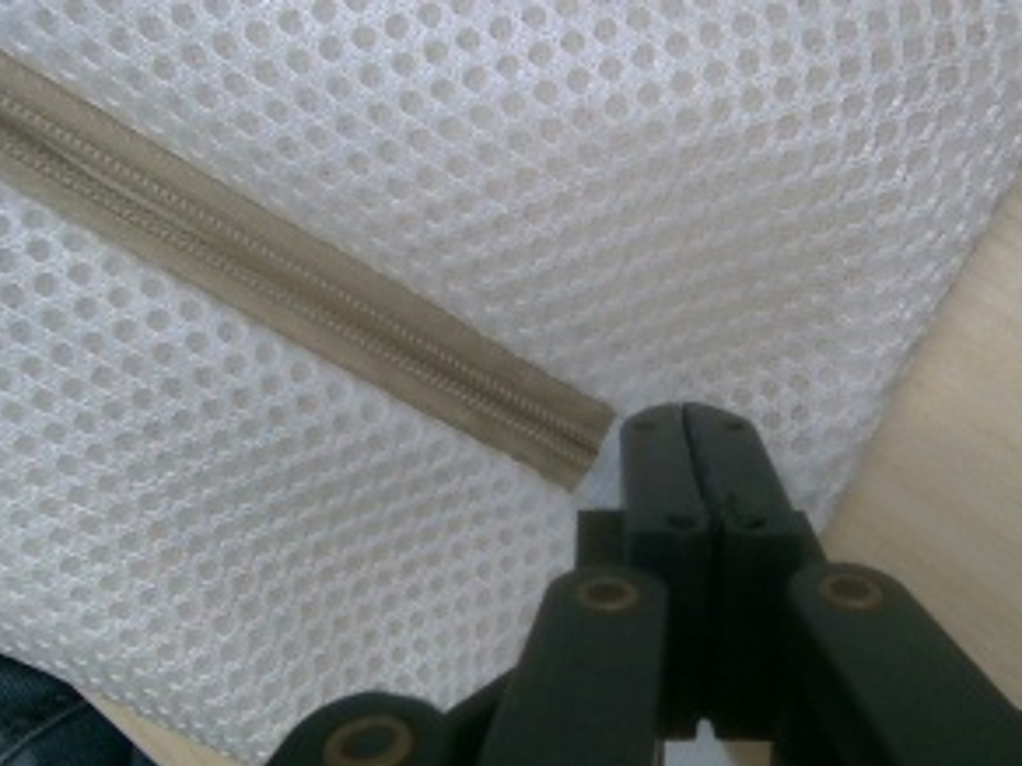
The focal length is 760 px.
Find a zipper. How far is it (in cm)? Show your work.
Location: (222, 246)
Edges: (200, 285), (249, 200)
Size in pixels = √((249 - 200)² + (285 - 200)²) = 98 px
Actual size ≈ 1.4 cm
Distance = focal length × actual size / size in pixels = 760 × 1.4 / 98 = 10.9 cm
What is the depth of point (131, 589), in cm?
11.7
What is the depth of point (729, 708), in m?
0.071
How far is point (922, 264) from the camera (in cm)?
10.3
